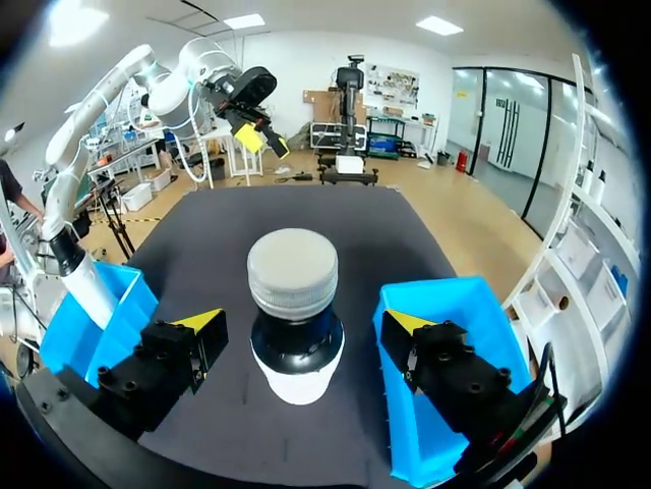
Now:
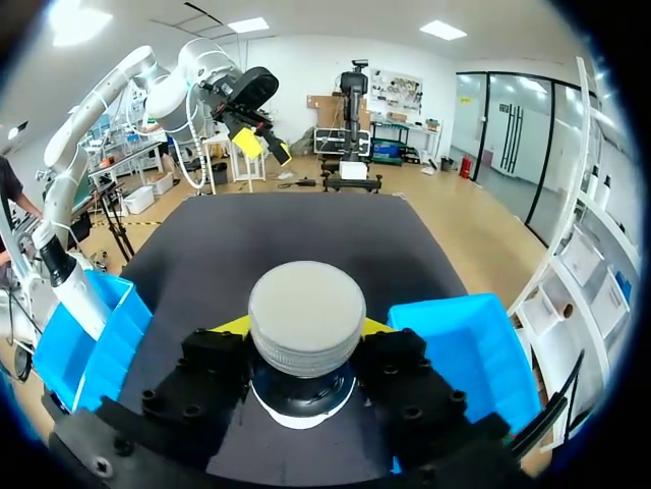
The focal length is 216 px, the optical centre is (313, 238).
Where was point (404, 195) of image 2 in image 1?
[398, 187]
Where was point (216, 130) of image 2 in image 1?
[213, 126]
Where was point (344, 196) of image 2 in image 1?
[340, 188]
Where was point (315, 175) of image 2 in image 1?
[312, 170]
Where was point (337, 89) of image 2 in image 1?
[333, 84]
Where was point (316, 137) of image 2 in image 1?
[313, 131]
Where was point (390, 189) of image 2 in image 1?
[385, 182]
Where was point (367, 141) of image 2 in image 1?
[363, 135]
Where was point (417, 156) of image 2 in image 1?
[413, 150]
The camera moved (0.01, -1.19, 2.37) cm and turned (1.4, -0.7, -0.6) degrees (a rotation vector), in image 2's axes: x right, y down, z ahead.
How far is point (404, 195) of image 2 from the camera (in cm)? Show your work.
Match in image 1: (398, 187)
Lens distortion: too large to triangulate
Estimated depth ≈ 256.0 cm
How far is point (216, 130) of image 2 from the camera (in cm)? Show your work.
Match in image 1: (213, 126)
Lens distortion: too large to triangulate
Estimated depth ≈ 357.5 cm
